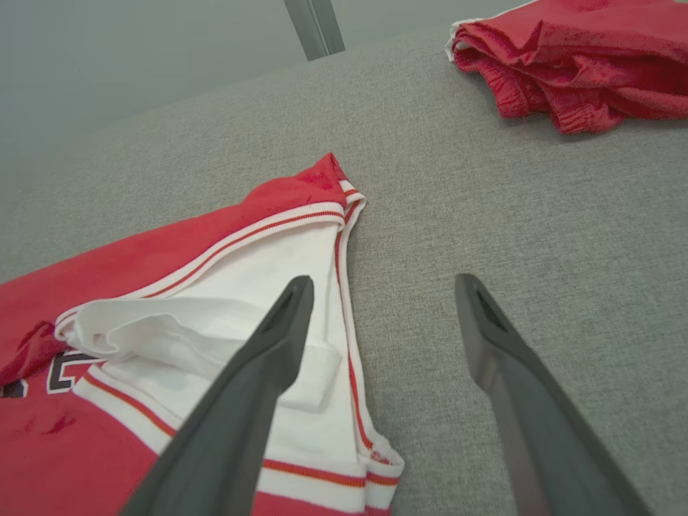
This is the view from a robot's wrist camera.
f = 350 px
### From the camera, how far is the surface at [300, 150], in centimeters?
26.7cm

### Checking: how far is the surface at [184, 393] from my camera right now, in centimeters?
17.7cm

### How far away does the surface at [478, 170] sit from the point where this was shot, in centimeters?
20.6cm

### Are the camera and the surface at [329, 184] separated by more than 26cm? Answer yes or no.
no

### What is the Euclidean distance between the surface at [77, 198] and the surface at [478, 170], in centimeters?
34.9cm

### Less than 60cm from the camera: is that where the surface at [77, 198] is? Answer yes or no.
yes

